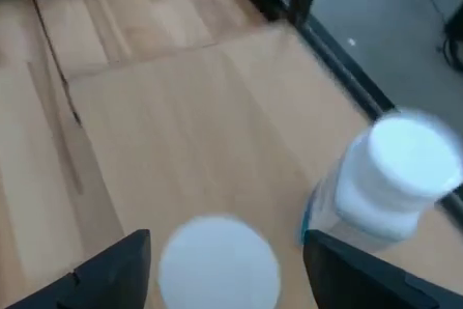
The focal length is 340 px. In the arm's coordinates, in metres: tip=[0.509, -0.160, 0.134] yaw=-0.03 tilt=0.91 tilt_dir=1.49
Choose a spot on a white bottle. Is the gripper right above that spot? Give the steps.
White bottle: at (399, 173)
Spot straight below the gripper: (224, 260)
Gap right in the image ≈ 0.069 m
Gap up in the image ≈ 0.031 m
Image right, in the arm's axes = (cos(yaw), sin(yaw)) = (cos(-0.03), sin(-0.03)) = (1.000, -0.030)
Image up, in the arm's axes = (-sin(yaw), cos(yaw)) = (0.030, 1.000)
Move = gap right × image right + gap up × image up = 0.069 × (1.000, -0.030) + 0.031 × (0.030, 1.000) = (0.070, 0.029) m
Goal = tip + move = (0.509, -0.160) + (0.070, 0.029) = (0.579, -0.131) m
Distance to move = √(0.070² + 0.029²) = 0.076 m
Lined up (within 0.02 m)? 0.076 ≥ 0.02, so no
